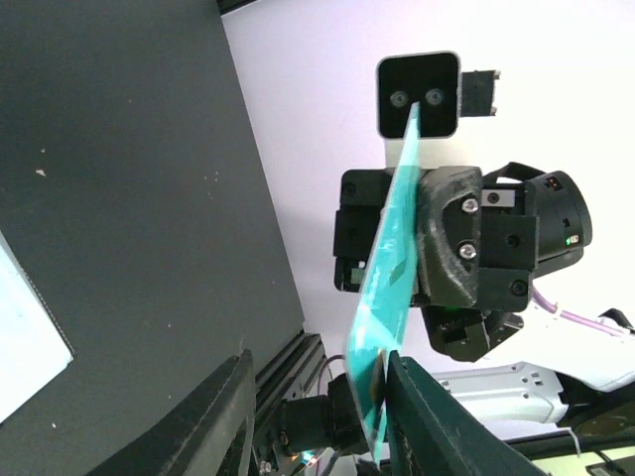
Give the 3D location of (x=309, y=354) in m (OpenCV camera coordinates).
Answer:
(-0.017, 0.201, 0.691)

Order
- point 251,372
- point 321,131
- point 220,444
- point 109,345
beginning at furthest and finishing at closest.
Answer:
point 321,131 → point 109,345 → point 251,372 → point 220,444

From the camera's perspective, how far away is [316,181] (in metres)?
0.793

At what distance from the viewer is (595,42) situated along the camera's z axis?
2.229 feet

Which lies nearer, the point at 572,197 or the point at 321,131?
the point at 572,197

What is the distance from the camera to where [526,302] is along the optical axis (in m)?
0.175

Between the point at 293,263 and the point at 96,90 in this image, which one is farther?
the point at 293,263

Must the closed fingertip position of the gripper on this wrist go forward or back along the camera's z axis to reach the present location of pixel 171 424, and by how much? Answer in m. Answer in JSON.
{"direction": "back", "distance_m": 0.036}

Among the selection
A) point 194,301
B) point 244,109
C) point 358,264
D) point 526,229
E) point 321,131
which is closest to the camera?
point 526,229

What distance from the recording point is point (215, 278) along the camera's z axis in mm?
455

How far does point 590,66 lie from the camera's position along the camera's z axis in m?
0.683

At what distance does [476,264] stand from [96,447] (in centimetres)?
25.5

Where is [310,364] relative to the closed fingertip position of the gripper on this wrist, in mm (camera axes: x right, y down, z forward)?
(-15, 180, 579)

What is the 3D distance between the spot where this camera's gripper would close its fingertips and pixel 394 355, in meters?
0.019

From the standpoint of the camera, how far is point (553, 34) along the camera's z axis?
0.693 meters

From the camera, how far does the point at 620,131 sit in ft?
2.223

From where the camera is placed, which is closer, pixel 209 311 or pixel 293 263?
pixel 209 311

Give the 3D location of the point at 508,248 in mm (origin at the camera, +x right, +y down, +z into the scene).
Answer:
(90, 3, 184)

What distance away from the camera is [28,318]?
0.216 m

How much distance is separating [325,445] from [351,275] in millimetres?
336

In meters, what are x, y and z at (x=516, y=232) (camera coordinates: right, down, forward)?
(0.094, -0.004, 0.184)

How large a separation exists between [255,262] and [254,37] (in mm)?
513

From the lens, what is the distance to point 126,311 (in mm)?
304

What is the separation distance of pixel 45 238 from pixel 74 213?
35mm

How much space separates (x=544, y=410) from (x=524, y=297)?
1.061 feet

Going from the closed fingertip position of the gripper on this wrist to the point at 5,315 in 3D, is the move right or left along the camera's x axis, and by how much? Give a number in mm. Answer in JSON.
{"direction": "left", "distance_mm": 167}

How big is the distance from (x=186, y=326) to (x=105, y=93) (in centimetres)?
22.7
